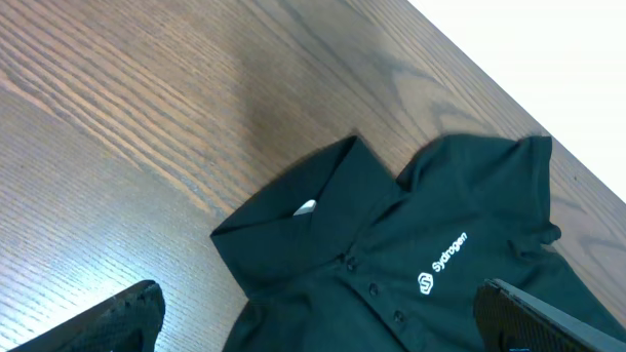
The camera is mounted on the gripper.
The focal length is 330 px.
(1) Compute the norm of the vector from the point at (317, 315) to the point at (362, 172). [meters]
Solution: 0.156
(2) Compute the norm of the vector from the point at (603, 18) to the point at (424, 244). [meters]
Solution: 0.287
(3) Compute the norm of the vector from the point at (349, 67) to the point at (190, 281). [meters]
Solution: 0.282
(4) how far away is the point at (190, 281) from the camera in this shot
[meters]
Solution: 0.307
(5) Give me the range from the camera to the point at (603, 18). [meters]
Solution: 0.316
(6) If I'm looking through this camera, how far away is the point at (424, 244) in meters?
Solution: 0.382
